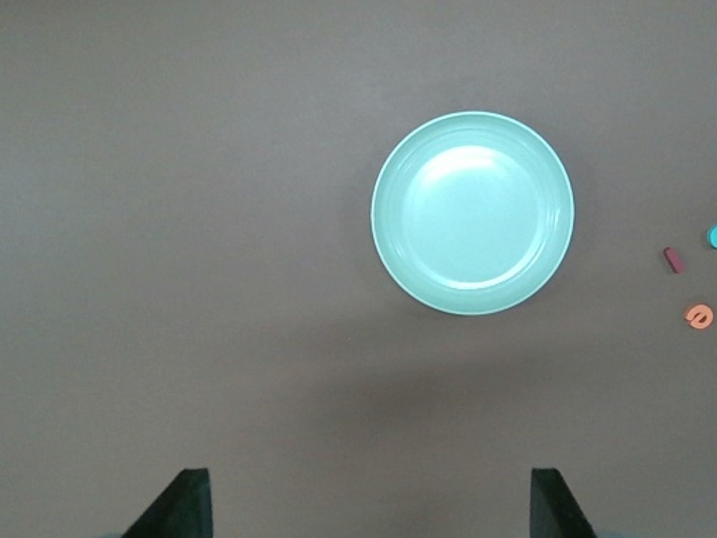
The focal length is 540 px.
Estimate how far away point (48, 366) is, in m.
0.59
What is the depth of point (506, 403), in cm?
58.0
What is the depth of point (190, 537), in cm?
13.6
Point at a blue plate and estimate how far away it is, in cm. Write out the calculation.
Location: (473, 203)
Opposite edges: (372, 213), (573, 213)
Apparent span = 573 - 372 = 201 px
Real span: about 19.5 cm
Depth = focal length * real span / apparent span = 540 * 19.5 / 201 = 52.4 cm
